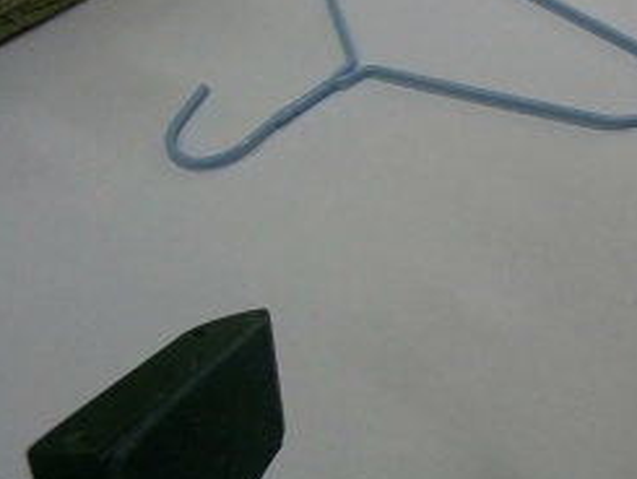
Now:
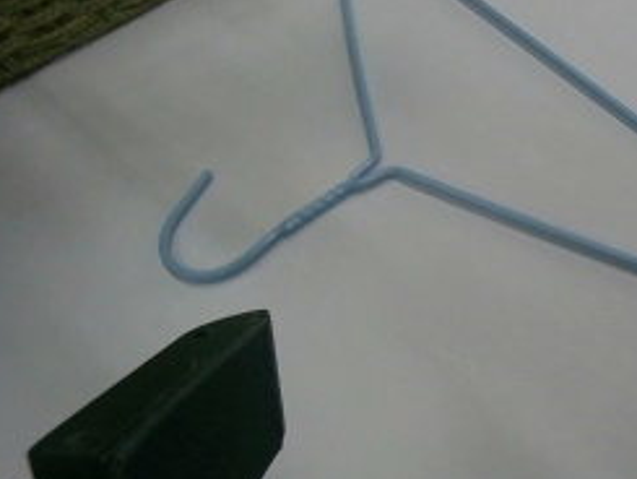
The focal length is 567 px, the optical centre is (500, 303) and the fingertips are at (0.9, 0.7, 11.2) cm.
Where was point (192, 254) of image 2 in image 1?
[196, 147]
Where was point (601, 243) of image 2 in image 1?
[552, 105]
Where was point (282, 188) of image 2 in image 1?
[271, 92]
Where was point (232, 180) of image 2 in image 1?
[227, 90]
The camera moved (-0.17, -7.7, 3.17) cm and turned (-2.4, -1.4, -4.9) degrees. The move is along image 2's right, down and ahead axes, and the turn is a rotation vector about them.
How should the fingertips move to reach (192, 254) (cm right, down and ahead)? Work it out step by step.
In image 1: (196, 147)
Lens distortion: small
Corrected for the turn = (196, 147) rotated by (2.4, 1.4, 4.9) degrees = (225, 98)
Disparity in y = 98 - 254 = -156 px
Pixels from centre = 98 - 303 = -205 px
Depth = (focal length * move down - pixels from centre * move ahead) / disparity = (567 * (-7.7) - (-205) * 3.17) / (-156) = (-4365.9 - (-649.85)) / (-156) = -3716.05 / (-156) = 23.8 cm
Right of the camera = (x - centre x) * depth / focal length = (192 - 500) * 23.8 / 567 = -12.9 cm
Down from the camera = (y - centre y) * depth / focal length = (254 - 303) * 23.8 / 567 = -2.1 cm
From the fingertips = (right, down, depth) - fingertips = (-12.9, -2.1, 23.8) - (0.9, 0.7, 11.2) = (-13.8, -2.8, 12.6) cm
Would the fingertips close on that exact spot? no
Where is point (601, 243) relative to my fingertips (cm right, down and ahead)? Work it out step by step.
In image 1: (552, 105)
Lens distortion: small
Corrected for the turn = (552, 105) rotated by (2.4, 1.4, 4.9) degrees = (585, 83)
Disparity in y = 83 - 243 = -160 px
Pixels from centre = 83 - 303 = -220 px
Depth = (focal length * move down - pixels from centre * move ahead) / disparity = (567 * (-7.7) - (-220) * 3.17) / (-160) = (-4365.9 - (-697.4)) / (-160) = -3668.5 / (-160) = 22.9 cm
Right of the camera = (x - centre x) * depth / focal length = (601 - 500) * 22.9 / 567 = 4.1 cm
Down from the camera = (y - centre y) * depth / focal length = (243 - 303) * 22.9 / 567 = -2.4 cm
From the fingertips = (right, down, depth) - fingertips = (4.1, -2.4, 22.9) - (0.9, 0.7, 11.2) = (3.2, -3.1, 11.7) cm
Would the fingertips close on that exact spot? no
